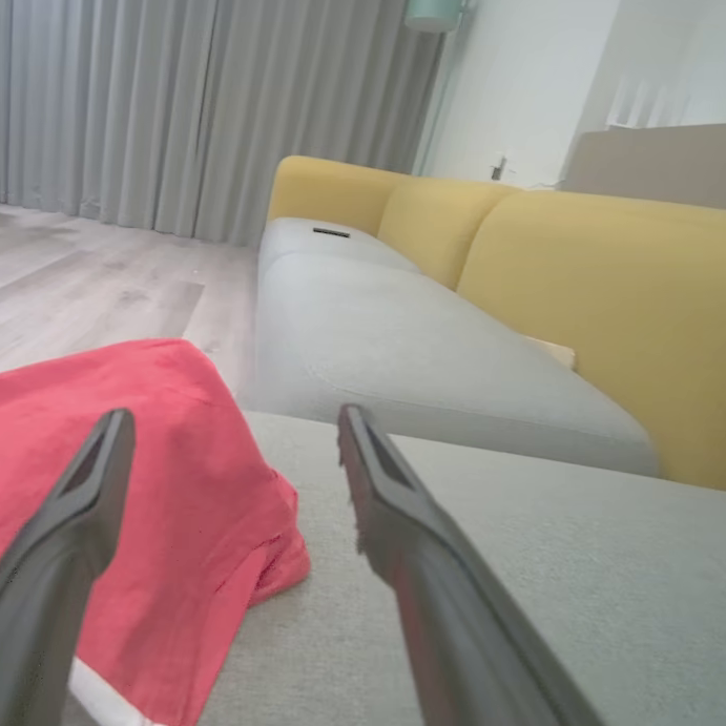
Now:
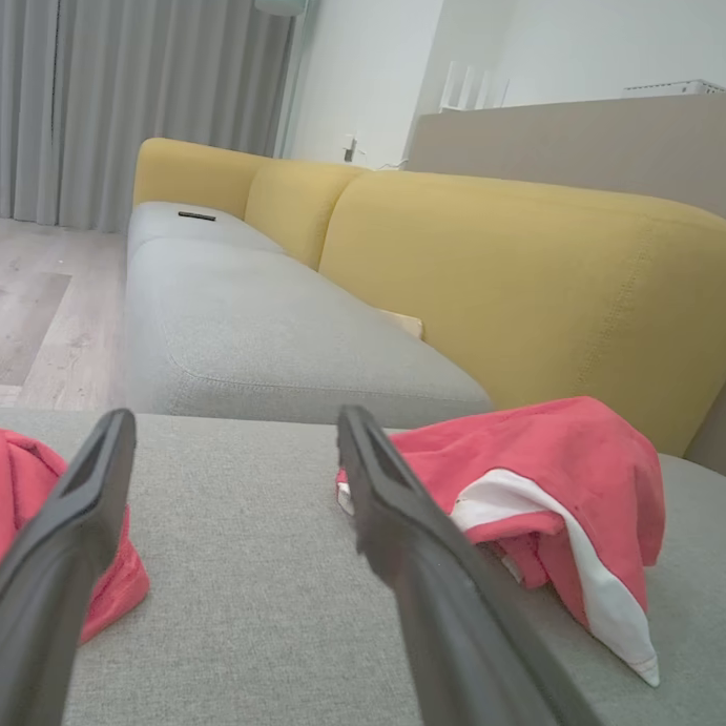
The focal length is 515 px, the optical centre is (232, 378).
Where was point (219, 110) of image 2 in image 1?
[359, 129]
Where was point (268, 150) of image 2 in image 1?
[407, 168]
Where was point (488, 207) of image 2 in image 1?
[661, 233]
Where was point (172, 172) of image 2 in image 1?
[308, 189]
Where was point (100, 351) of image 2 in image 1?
[229, 358]
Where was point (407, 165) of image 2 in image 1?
[564, 185]
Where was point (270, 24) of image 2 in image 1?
[418, 42]
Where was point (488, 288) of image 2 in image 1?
[656, 320]
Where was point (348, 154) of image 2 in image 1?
[496, 173]
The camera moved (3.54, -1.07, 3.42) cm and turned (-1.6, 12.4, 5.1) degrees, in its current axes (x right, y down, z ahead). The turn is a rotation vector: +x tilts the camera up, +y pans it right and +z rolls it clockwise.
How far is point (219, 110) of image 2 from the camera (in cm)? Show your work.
Same point in image 1: (359, 129)
Lens distortion: small
With the camera's turn undone = (359, 129) rotated by (1.6, -12.4, -5.1) degrees = (223, 112)
Shift in x = 223 − 219 = 4 px, too small to triangulate
Estimated depth ≈ 350.1 cm
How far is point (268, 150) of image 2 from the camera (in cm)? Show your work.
Same point in image 1: (407, 168)
Lens distortion: small
With the camera's turn undone = (407, 168) rotated by (1.6, -12.4, -5.1) degrees = (272, 151)
Shift in x = 272 − 268 = 4 px, too small to triangulate
Estimated depth ≈ 366.6 cm
